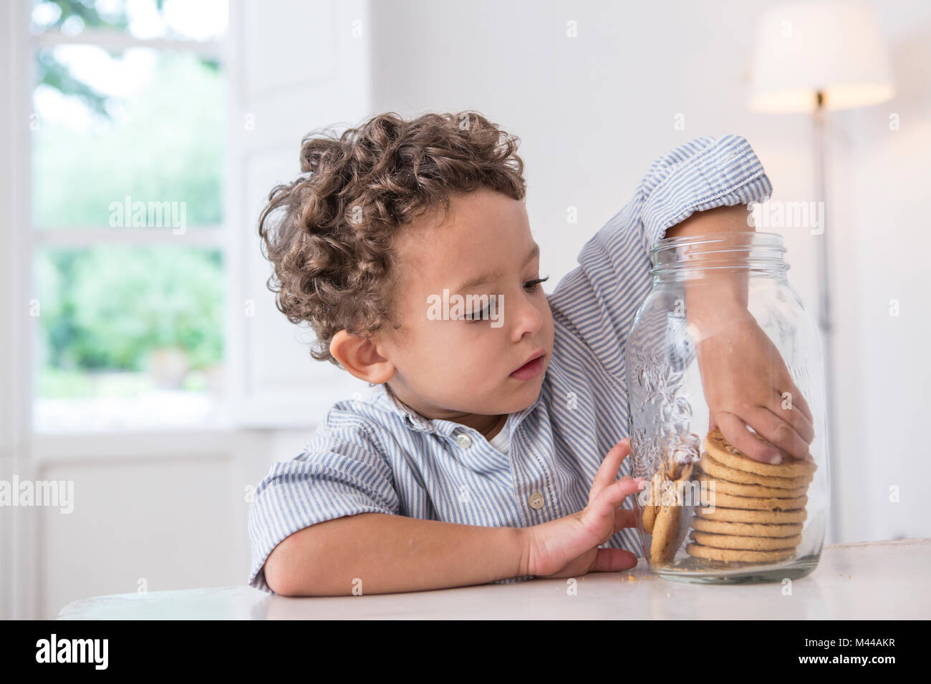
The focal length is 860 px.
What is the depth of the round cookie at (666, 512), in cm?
56.7
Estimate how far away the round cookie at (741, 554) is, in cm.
53.9
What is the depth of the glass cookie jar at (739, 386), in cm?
57.1
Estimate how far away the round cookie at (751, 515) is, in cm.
52.3
